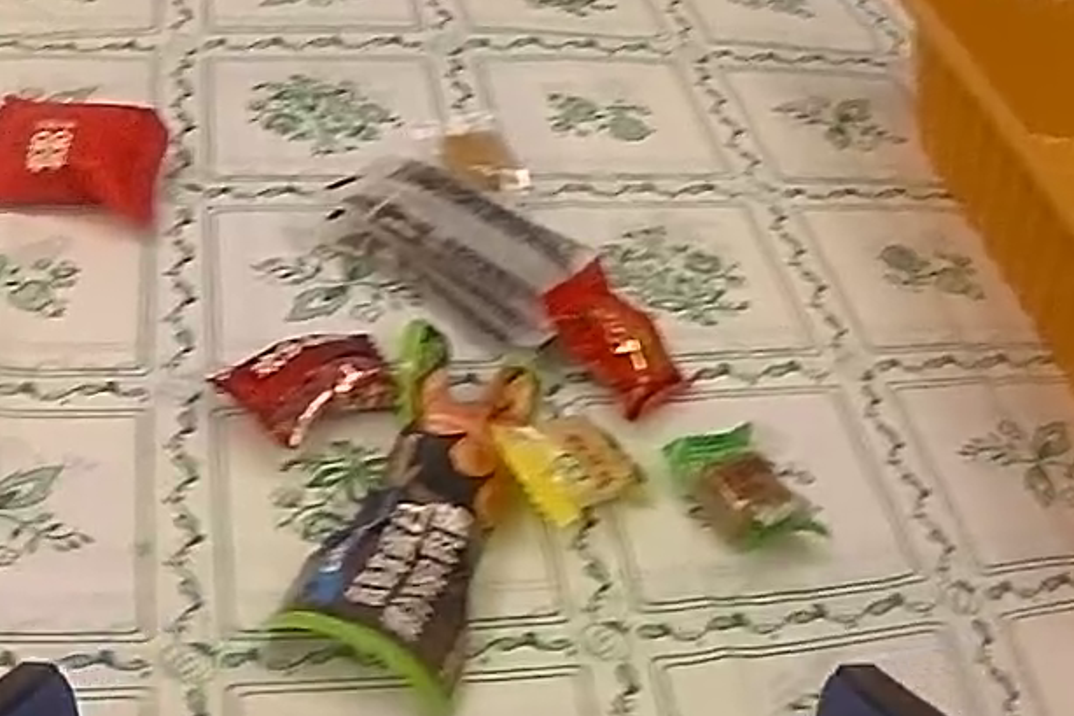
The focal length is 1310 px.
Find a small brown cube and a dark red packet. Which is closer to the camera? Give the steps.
Small brown cube: at (476, 158), depth: about 43.2 cm
Dark red packet: at (303, 386), depth: about 34.0 cm
Comparison: 34.0 < 43.2
Closer to the camera: dark red packet
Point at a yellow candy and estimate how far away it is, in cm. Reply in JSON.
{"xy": [572, 466], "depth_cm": 32.4}
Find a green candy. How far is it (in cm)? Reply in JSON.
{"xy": [747, 492], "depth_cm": 33.3}
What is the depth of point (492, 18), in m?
0.506
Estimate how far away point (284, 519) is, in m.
0.327
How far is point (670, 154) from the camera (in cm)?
46.0
